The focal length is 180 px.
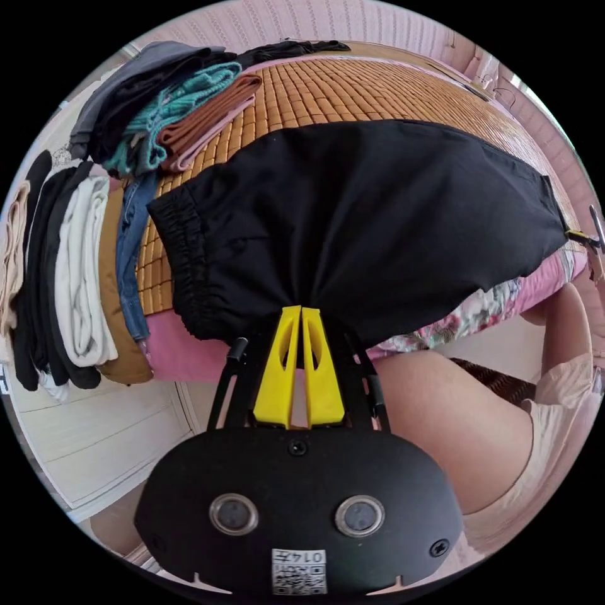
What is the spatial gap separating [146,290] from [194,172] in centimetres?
23.3

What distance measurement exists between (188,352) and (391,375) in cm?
28.3

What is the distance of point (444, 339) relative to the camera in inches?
7.95

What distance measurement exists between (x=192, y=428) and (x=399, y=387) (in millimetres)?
1253

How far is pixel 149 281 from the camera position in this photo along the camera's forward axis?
0.759 feet

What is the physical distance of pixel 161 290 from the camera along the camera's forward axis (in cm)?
22.7

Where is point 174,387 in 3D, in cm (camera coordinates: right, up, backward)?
(-80.0, -48.2, -84.6)

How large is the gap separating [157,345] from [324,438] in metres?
0.316

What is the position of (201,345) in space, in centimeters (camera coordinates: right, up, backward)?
(-14.6, -5.2, -22.2)

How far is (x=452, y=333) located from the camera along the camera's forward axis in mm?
195

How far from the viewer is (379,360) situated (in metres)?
0.213

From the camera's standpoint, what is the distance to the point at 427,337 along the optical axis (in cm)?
20.1

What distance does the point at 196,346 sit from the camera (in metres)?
0.223

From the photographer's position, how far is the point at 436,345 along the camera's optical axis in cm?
20.8

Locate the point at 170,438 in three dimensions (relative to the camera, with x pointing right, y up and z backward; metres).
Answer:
(-0.760, -0.737, -0.656)

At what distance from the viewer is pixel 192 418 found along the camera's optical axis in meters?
0.858
